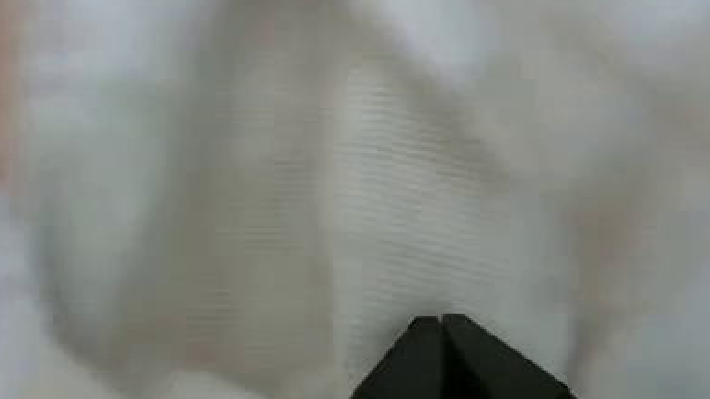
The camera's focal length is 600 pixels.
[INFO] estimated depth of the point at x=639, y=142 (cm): 12.1
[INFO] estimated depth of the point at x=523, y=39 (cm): 12.6
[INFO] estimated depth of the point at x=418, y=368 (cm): 7.9
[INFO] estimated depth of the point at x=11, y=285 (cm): 15.2
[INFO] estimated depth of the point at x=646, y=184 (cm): 11.9
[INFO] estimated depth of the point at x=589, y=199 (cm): 12.1
